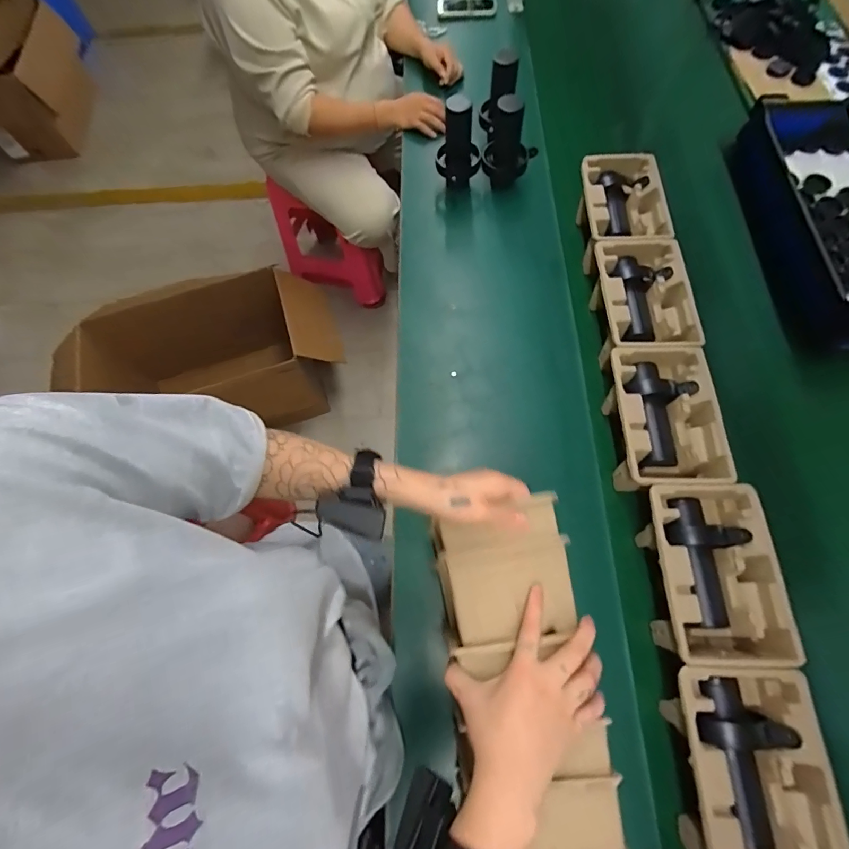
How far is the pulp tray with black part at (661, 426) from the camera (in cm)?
69.0
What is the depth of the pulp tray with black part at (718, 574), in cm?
60.3
